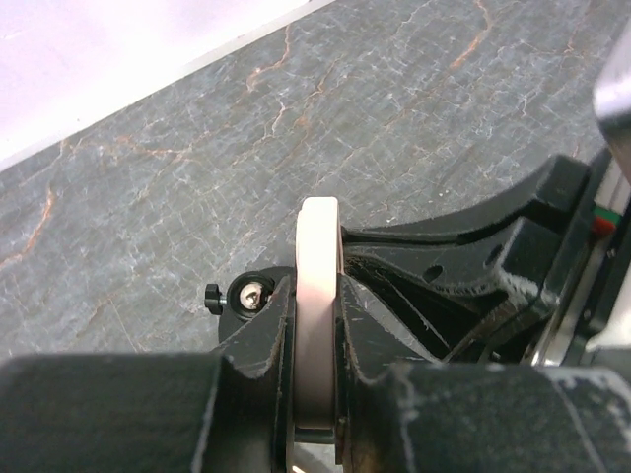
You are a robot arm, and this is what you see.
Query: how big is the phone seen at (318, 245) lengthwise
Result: 7.0 cm.
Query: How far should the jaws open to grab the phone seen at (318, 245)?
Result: 1.1 cm.
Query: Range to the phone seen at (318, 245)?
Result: 12.1 cm.
